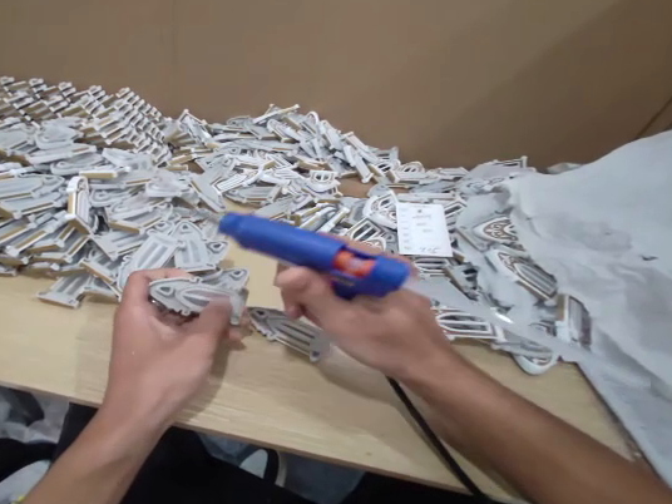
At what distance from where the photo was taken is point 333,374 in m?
0.325

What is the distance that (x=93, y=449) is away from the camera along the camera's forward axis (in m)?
0.191

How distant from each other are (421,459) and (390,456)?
0.020m

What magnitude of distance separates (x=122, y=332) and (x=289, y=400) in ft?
0.445

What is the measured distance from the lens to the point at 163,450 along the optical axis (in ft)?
1.365

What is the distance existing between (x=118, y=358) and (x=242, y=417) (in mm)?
102

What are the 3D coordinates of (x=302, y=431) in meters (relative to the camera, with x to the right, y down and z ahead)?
(-0.024, 0.159, 0.276)

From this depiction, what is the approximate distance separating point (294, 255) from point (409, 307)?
7.4 cm

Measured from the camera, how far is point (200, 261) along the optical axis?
1.108 feet

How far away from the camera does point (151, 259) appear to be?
319 millimetres

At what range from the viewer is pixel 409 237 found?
44.5cm

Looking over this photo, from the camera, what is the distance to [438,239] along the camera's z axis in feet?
1.477

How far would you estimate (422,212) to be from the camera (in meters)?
0.472

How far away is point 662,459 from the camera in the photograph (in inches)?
13.31

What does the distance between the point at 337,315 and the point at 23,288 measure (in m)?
0.274

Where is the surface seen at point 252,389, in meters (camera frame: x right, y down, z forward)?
(-0.061, 0.133, 0.289)

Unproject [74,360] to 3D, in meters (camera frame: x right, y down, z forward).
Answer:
(-0.192, 0.110, 0.261)

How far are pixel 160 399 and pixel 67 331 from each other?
13.0cm
